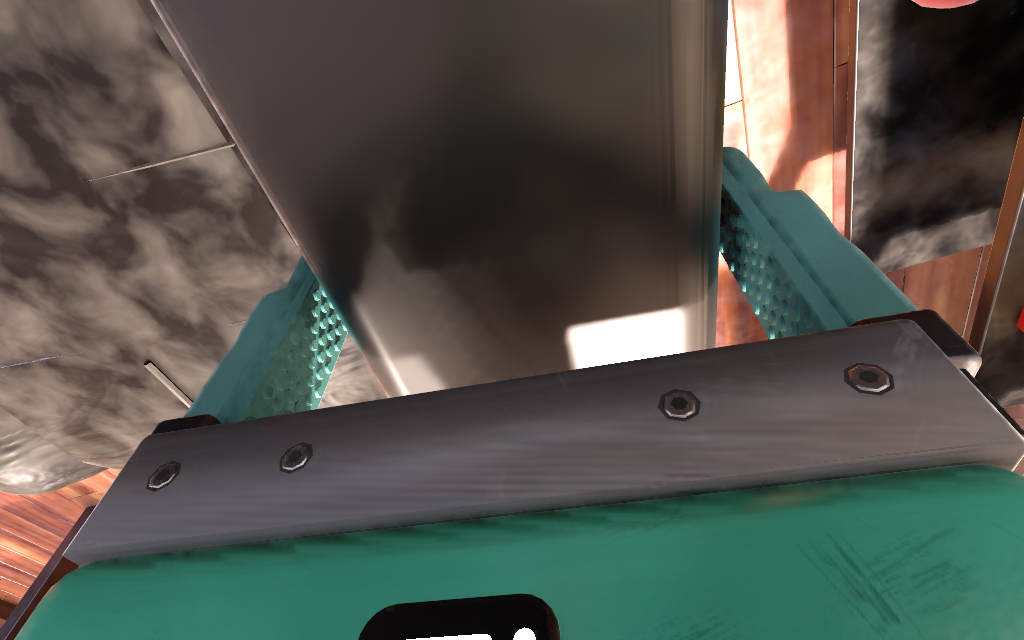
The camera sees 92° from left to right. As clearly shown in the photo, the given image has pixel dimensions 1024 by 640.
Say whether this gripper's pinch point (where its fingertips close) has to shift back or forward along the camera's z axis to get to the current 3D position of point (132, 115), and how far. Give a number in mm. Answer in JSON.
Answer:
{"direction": "forward", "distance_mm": 124}

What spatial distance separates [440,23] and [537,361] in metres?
0.072

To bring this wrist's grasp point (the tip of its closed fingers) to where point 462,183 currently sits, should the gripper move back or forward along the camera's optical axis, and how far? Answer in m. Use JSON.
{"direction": "back", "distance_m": 0.060}

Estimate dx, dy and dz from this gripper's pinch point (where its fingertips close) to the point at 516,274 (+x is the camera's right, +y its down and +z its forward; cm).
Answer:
(-0.1, 2.0, -4.8)

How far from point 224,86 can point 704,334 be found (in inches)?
4.17

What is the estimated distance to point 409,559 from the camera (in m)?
0.052

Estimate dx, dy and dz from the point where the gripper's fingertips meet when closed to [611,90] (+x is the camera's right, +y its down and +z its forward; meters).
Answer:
(0.014, -0.007, -0.071)

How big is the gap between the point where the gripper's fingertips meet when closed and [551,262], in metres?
0.053

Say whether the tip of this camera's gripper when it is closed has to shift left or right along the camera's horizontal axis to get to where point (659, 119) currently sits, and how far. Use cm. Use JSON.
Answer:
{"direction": "right", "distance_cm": 2.2}

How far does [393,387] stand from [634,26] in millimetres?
94

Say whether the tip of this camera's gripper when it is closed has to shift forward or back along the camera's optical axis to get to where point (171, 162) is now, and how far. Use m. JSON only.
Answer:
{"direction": "forward", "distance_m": 0.142}

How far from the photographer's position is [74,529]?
144.6 centimetres

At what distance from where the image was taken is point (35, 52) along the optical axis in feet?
0.831

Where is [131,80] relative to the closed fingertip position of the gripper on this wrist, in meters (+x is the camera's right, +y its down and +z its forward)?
(-0.203, -0.097, 0.113)

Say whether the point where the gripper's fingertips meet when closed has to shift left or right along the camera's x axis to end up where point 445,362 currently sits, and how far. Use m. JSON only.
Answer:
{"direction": "left", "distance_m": 0.018}

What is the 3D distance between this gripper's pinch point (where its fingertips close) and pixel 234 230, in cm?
25.0

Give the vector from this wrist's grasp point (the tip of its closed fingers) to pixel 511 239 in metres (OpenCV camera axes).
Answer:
(-0.002, 0.014, -0.053)

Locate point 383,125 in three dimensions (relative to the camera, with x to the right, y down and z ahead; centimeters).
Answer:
(-2.1, -3.2, 8.3)

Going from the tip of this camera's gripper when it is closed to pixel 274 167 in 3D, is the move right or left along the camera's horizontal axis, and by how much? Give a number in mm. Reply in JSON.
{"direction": "left", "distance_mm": 44}

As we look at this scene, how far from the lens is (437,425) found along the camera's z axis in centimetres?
6.6
